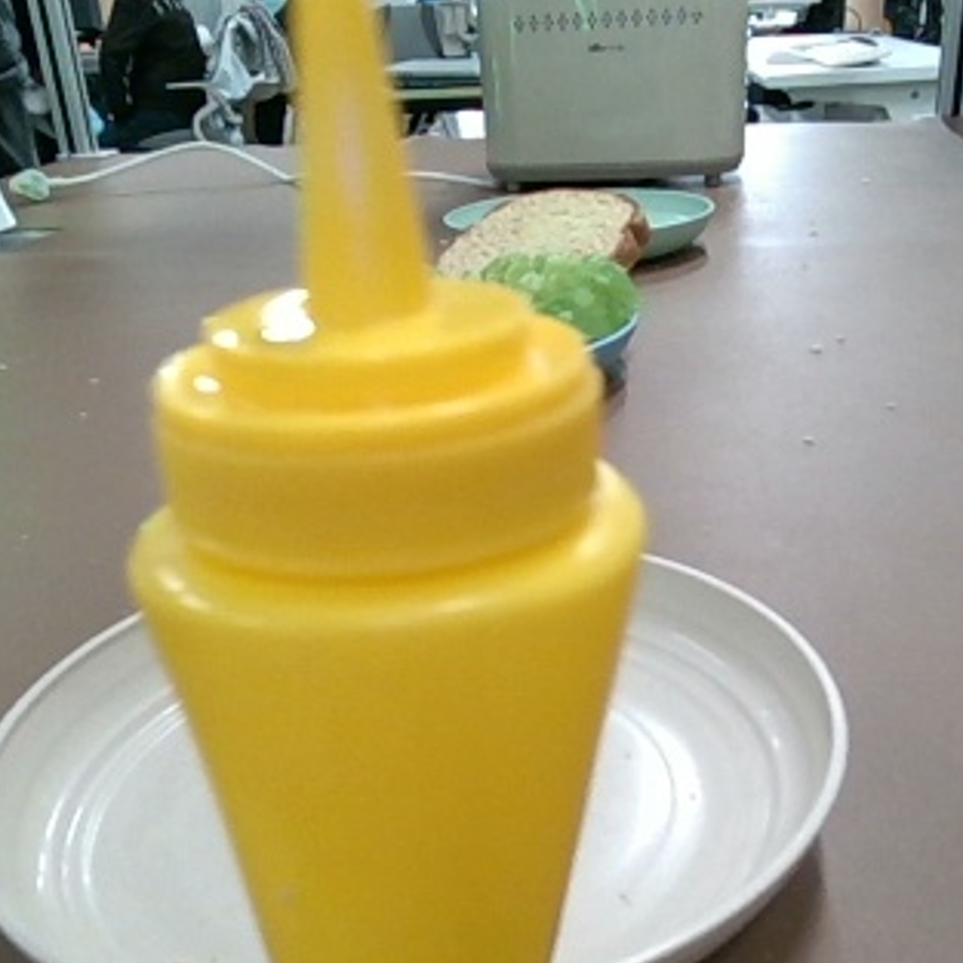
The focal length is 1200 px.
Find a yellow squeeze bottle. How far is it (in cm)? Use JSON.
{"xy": [386, 564], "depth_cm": 7.6}
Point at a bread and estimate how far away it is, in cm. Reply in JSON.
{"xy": [555, 223], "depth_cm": 67.4}
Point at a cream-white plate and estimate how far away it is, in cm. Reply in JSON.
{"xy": [96, 853], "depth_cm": 26.1}
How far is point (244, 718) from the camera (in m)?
0.079
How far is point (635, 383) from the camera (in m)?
0.582
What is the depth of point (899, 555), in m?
0.400
